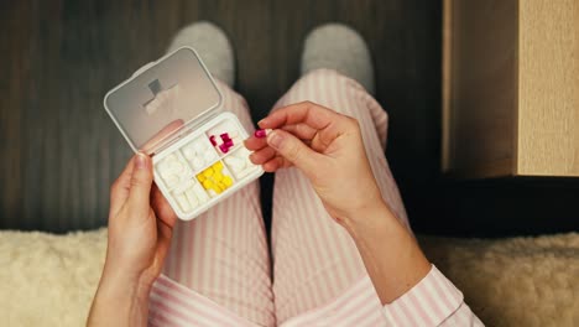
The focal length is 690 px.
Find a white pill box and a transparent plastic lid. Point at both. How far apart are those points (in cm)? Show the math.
White pill box: at (183, 131), depth ≈ 67.9 cm
Transparent plastic lid: at (163, 100), depth ≈ 68.0 cm
Offset in the image plane ≈ 3.6 cm
Depth offset = 68.0 − 67.9 = 0.1 cm
Straight-line distance = √(offset in the image plane² + depth offset²) = √(3.6² + 0.1²) = 3.6 cm
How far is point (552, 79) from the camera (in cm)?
60.9
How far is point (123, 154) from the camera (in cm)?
96.3
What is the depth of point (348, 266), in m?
0.678
